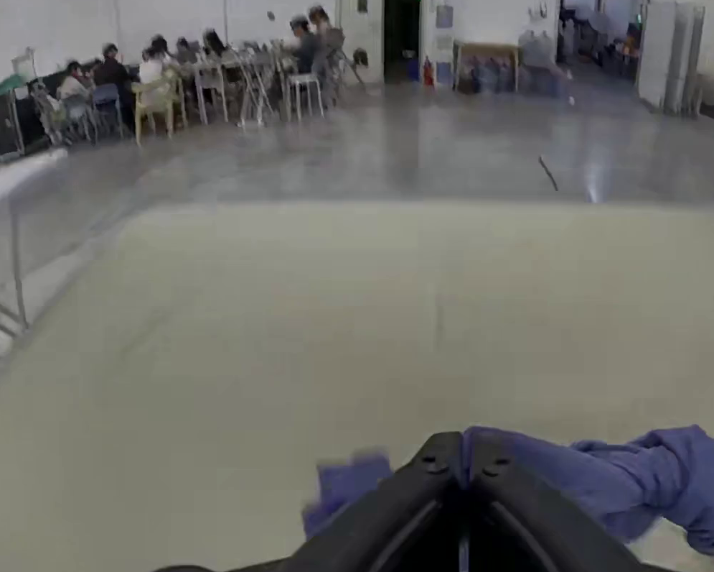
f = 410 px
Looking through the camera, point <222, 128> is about 174.5 inches away.
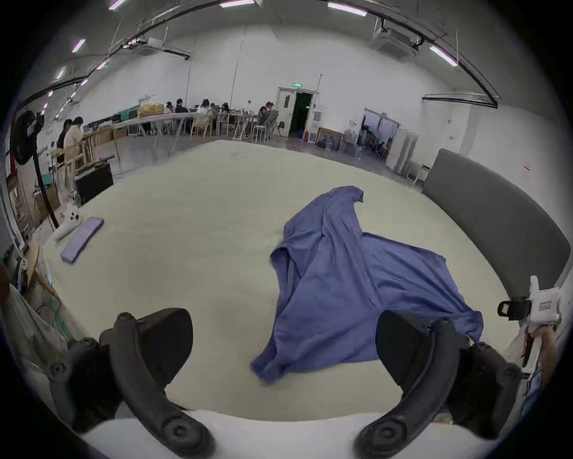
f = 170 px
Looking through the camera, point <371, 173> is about 48.8 inches away.
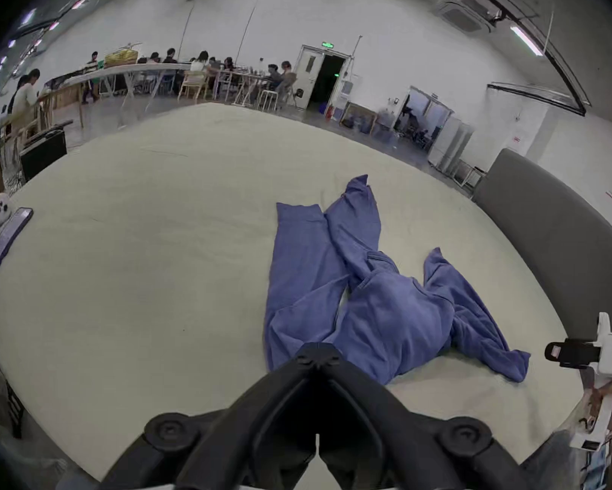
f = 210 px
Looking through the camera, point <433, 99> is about 202.1 inches away.
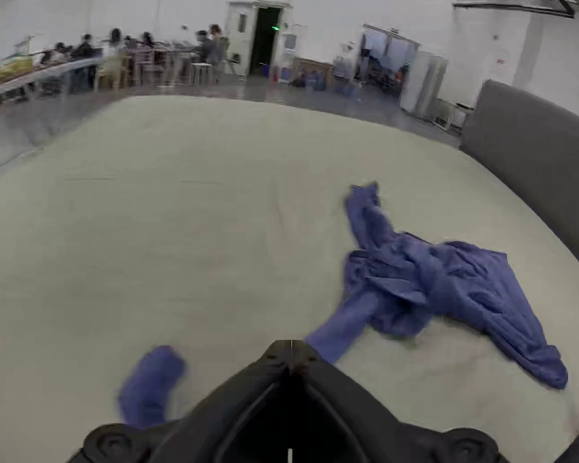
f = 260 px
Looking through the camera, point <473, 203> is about 26.9 inches away.
